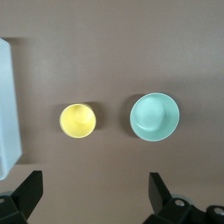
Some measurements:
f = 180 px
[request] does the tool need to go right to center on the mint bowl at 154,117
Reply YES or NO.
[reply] YES
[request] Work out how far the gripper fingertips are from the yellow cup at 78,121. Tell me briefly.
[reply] That's about 12.6 inches.
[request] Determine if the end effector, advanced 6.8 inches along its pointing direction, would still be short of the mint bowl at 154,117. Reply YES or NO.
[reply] YES
